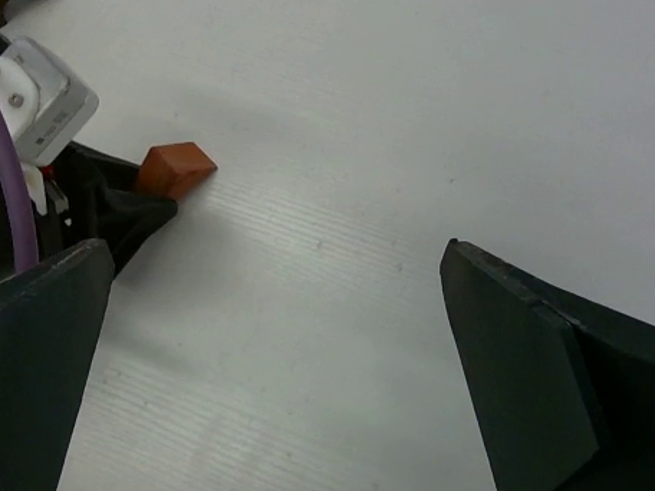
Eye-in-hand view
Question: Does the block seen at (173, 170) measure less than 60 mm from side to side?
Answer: Yep

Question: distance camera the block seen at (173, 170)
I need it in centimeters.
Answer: 37.0 cm.

